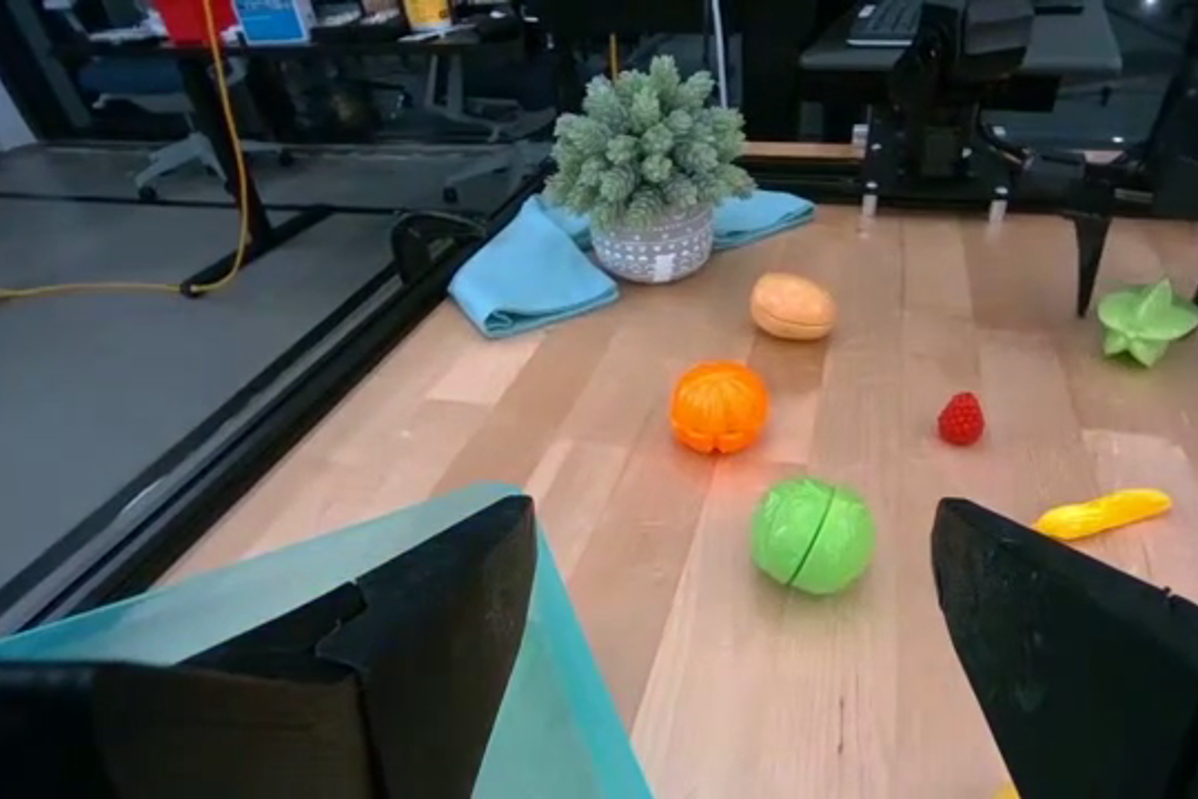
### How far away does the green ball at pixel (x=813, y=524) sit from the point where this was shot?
~28.7 cm

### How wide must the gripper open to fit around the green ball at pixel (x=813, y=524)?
~4.9 cm

